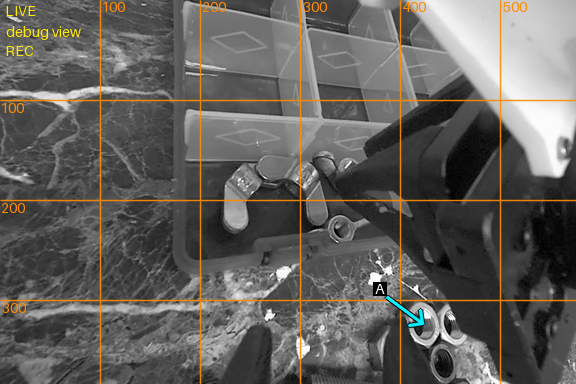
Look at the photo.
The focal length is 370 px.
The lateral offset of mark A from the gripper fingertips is 6.5 centimeters to the right.
